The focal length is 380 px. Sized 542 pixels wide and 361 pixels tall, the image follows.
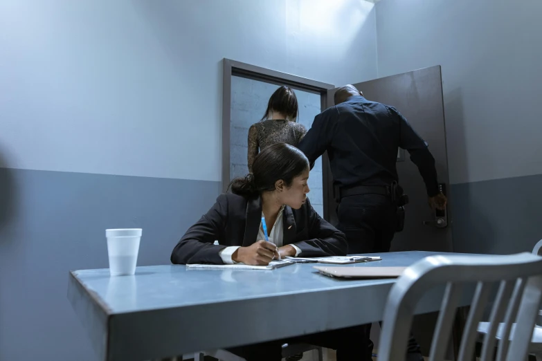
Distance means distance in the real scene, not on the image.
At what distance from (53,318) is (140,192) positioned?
855mm

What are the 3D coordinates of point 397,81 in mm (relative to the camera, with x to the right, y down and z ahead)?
(991, -772, 3012)

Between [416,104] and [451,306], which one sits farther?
[416,104]

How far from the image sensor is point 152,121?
2.58 metres

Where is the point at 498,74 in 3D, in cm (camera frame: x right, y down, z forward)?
(158, -74, 266)

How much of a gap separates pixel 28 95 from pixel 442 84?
9.47 ft

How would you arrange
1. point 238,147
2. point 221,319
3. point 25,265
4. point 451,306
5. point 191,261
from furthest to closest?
point 238,147 → point 25,265 → point 191,261 → point 221,319 → point 451,306

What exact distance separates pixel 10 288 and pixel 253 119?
3.02 metres

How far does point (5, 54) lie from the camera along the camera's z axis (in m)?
2.18

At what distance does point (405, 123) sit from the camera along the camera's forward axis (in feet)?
8.25

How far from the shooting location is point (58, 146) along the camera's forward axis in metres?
2.27

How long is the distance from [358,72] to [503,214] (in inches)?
70.5

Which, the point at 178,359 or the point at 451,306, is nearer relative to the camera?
the point at 451,306

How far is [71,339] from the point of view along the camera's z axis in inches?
85.9

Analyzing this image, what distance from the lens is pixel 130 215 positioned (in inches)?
96.3

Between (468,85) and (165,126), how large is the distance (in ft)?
7.29

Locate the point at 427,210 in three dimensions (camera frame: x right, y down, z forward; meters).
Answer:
(1.14, 0.22, 2.81)

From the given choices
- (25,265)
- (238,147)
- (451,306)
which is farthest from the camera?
(238,147)

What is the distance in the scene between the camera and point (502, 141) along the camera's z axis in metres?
2.61

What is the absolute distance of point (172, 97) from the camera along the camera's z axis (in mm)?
2664

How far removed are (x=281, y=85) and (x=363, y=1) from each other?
4.25ft

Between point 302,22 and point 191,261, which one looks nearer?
point 191,261

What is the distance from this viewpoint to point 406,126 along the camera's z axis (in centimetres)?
251
